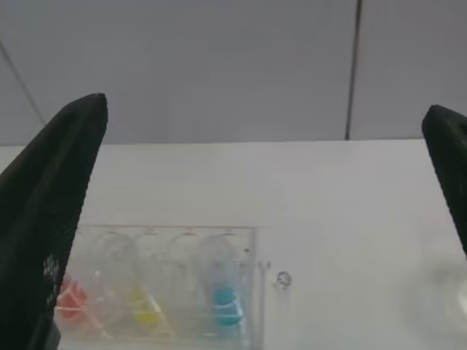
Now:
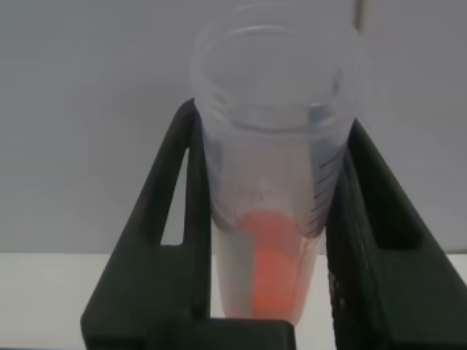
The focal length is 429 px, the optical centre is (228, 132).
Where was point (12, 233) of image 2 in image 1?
hidden
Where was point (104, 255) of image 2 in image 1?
[166, 146]
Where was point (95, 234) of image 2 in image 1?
[160, 127]
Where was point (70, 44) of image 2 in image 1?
out of view
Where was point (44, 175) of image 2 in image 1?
[126, 75]
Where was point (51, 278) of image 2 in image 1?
[127, 161]
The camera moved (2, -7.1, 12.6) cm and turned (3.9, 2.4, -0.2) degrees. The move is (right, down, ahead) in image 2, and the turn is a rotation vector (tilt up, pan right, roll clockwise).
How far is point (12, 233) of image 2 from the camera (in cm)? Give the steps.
In image 1: hidden, so can't triangulate
Estimated depth ≈ 42.7 cm
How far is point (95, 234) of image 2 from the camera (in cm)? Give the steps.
In image 1: (160, 127)
Lens distortion: small
Corrected for the turn = (160, 127) rotated by (-3.9, -2.4, 0.2) degrees = (141, 156)
Disparity in y = 156 - 234 = -78 px
Pixels from centre = 156 - 132 = 24 px
Depth = (focal length × move down - pixels from centre × move ahead) / disparity = (429 × (-7.1) - 24 × 12.6) / (-78) = (-3045.9 - 302.4) / (-78) = -3348.3 / (-78) = 42.9 cm
